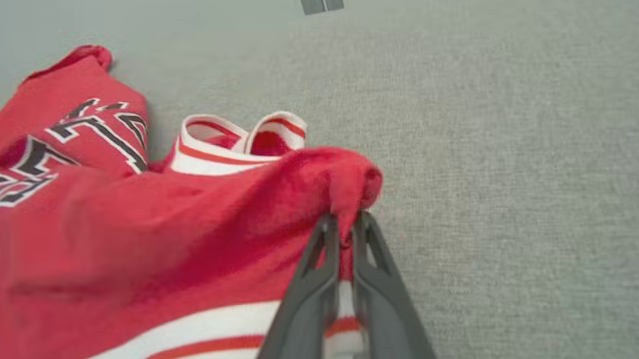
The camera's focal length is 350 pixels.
What's the depth of the surface at (494,125) in this frame, in cm? No need to be exact.
=> 17 centimetres or so.
Check whether the surface at (485,297) lies at a greater depth than the surface at (560,119). (Y/N)
=> N
Depth reading at the surface at (575,268), in cm? No need to be exact.
=> The camera is 12 centimetres from the surface at (575,268).
Which is farther from the spot the photo was taken from, the surface at (616,113) or the surface at (224,48)?
=> It's the surface at (224,48).
Camera distance of the surface at (91,131), in cm? No need to be exact.
=> The surface at (91,131) sits about 18 centimetres away.
